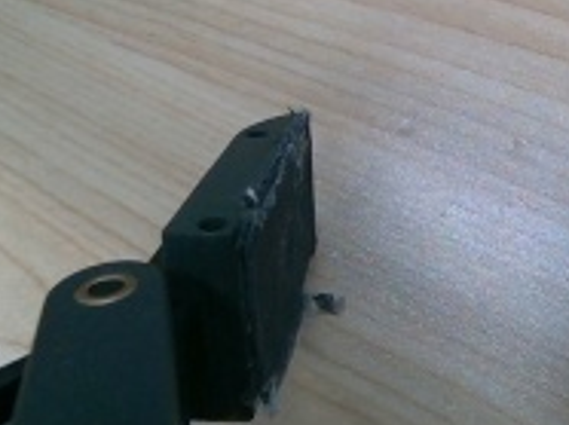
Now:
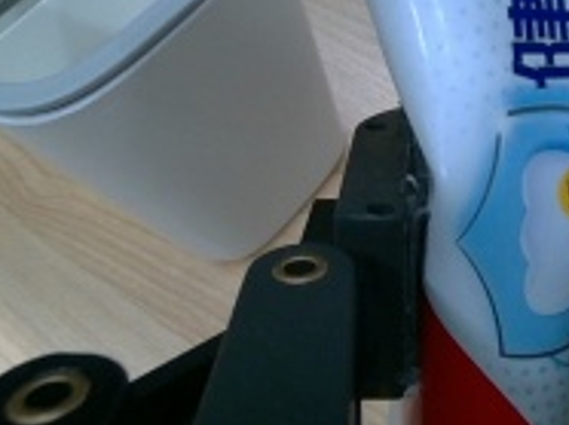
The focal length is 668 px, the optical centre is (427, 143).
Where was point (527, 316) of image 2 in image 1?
out of view
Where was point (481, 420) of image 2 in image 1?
out of view
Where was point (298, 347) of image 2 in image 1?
on the gripper
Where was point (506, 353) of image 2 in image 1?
out of view
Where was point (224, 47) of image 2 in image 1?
out of view
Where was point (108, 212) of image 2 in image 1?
out of view
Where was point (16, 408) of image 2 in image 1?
on the gripper
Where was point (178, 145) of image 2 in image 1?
out of view
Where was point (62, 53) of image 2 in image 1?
out of view
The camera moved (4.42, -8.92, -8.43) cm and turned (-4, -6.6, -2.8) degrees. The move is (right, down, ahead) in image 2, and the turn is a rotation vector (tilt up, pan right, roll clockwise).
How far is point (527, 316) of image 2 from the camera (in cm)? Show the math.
Same point in image 1: out of view, so can't triangulate
Depth ≈ 7.7 cm
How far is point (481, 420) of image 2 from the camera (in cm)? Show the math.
Same point in image 1: out of view, so can't triangulate
Depth ≈ 7.9 cm
